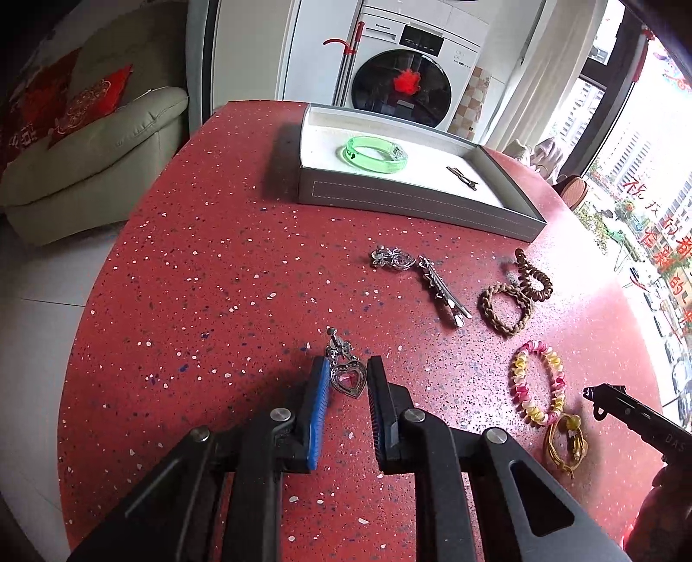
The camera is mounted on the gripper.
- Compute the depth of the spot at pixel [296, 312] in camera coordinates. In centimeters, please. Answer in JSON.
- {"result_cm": 16.2}
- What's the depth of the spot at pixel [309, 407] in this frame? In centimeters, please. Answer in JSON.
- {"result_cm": 8.0}
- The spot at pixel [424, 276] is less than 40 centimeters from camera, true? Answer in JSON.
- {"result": true}
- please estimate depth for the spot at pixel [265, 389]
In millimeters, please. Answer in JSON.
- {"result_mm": 132}
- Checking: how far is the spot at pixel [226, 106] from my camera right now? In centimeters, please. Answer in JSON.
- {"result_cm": 35.4}
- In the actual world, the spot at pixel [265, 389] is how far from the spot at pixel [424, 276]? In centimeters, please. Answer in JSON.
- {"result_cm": 13.6}
